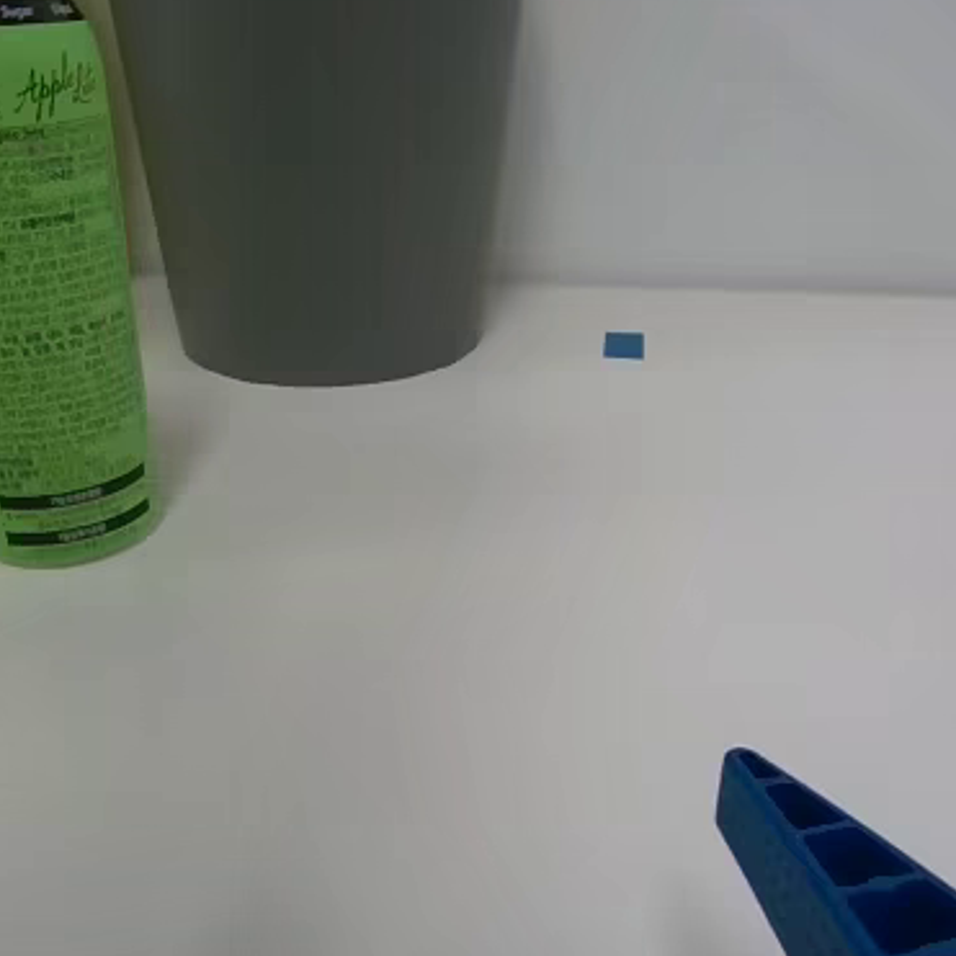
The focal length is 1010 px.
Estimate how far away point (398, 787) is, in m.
0.238
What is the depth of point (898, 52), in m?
0.516
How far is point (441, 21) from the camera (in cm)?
39.6
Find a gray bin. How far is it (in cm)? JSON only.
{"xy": [315, 45], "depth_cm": 38.8}
